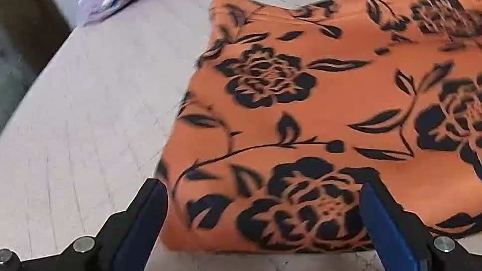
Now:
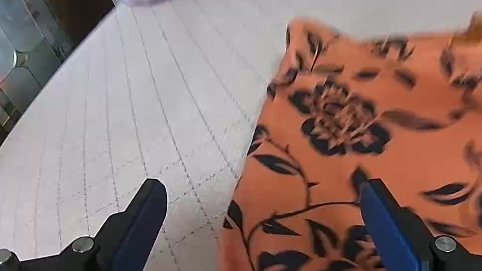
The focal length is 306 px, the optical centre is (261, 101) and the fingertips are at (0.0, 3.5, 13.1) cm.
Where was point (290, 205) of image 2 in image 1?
[212, 153]
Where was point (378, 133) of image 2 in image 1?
[305, 82]
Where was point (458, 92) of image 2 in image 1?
[388, 33]
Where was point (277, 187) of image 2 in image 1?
[199, 140]
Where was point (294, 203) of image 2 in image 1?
[216, 151]
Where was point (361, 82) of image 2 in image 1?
[286, 42]
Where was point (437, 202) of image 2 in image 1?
[370, 132]
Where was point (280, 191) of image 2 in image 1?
[203, 142]
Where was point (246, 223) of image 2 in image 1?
[172, 176]
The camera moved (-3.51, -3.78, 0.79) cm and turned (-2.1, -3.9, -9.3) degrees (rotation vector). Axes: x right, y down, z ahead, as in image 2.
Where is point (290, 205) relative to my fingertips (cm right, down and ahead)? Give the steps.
Same point in image 1: (212, 153)
Lens distortion: small
With the camera's turn undone = (212, 153) rotated by (2.1, 3.9, 9.3) degrees = (227, 134)
Shift in y = 134 − 205 = -71 px
Pixels from centre = 134 − 101 = 33 px
Depth = (focal length × move down − pixels from centre × move ahead) / shift = (306 × (-3.78) − 33 × 0.79) / (-71) = (-1156.68 − 26.07) / (-71) = -1182.75 / (-71) = 16.7 cm
Right of the camera ≈ 1.7 cm
Down from the camera ≈ 6.0 cm
Offset = (right, down, depth) − fingertips = (1.7, 6.0, 16.7) − (0.0, 3.5, 13.1) = (1.7, 2.5, 3.6) cm
Is that point where the fingertips would close? no
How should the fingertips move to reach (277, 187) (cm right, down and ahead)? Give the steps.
Same point in image 1: (199, 140)
Lens distortion: small
With the camera's turn undone = (199, 140) rotated by (2.1, 3.9, 9.3) degrees = (216, 120)
Shift in y = 120 − 187 = -67 px
Pixels from centre = 120 − 101 = 19 px
Depth = (focal length × move down − pixels from centre × move ahead) / shift = (306 × (-3.78) − 19 × 0.79) / (-67) = (-1156.68 − 15.01) / (-67) = -1171.69 / (-67) = 17.5 cm
Right of the camera ≈ 0.9 cm
Down from the camera ≈ 5.1 cm
Offset = (right, down, depth) − fingertips = (0.9, 5.1, 17.5) − (0.0, 3.5, 13.1) = (0.9, 1.6, 4.4) cm
Is that point where the fingertips would close? no
